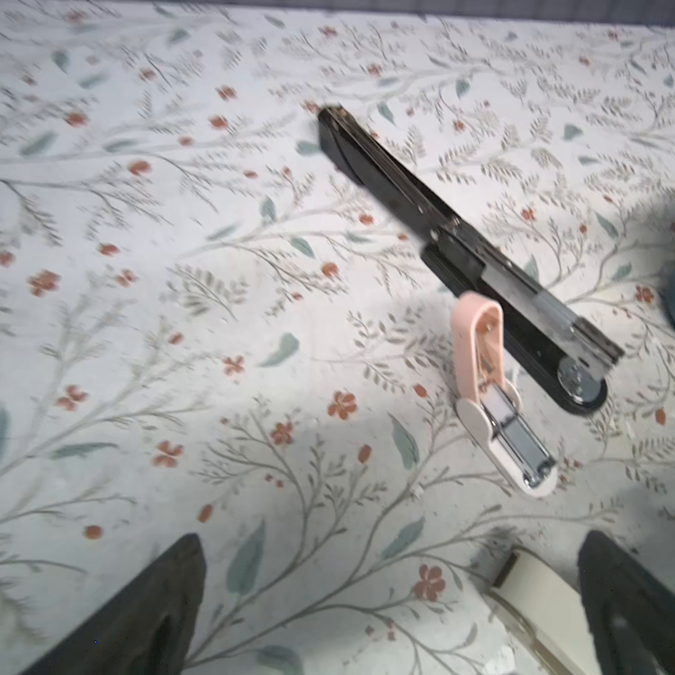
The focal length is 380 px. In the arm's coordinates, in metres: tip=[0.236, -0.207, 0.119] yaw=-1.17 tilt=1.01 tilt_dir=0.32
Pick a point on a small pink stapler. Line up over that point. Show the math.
Small pink stapler: at (489, 404)
Going straight down, the gripper lands at: (361, 568)
Offset right in the picture ≈ 0.068 m
Offset up in the picture ≈ 0.074 m
Picture right, in the arm's axes = (cos(yaw), sin(yaw)) = (cos(-1.17), sin(-1.17)) = (0.390, -0.921)
Picture up, in the arm's axes = (-sin(yaw), cos(yaw)) = (0.921, 0.390)
Move = offset right * picture right + offset up * picture up = 0.068 * (0.390, -0.921) + 0.074 * (0.921, 0.390) = (0.095, -0.034) m
Target = tip + move = (0.236, -0.207) + (0.095, -0.034) = (0.331, -0.241) m
Length of the move = sqrt(0.095^2 + (-0.034)^2) = 0.101 m
Lined up already (within 0.02 m)? 0.101 >= 0.02, so no
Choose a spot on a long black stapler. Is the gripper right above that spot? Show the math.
Long black stapler: at (561, 347)
Going straight down, the gripper lands at: (361, 568)
Offset right in the picture ≈ 0.116 m
Offset up in the picture ≈ 0.108 m
Picture right, in the arm's axes = (cos(yaw), sin(yaw)) = (cos(-1.17), sin(-1.17)) = (0.390, -0.921)
Picture up, in the arm's axes = (-sin(yaw), cos(yaw)) = (0.921, 0.390)
Move = offset right * picture right + offset up * picture up = 0.116 * (0.390, -0.921) + 0.108 * (0.921, 0.390) = (0.145, -0.065) m
Target = tip + move = (0.236, -0.207) + (0.145, -0.065) = (0.381, -0.272) m
Length of the move = sqrt(0.145^2 + (-0.065)^2) = 0.159 m
Lined up (within 0.02 m)? 0.159 >= 0.02, so no
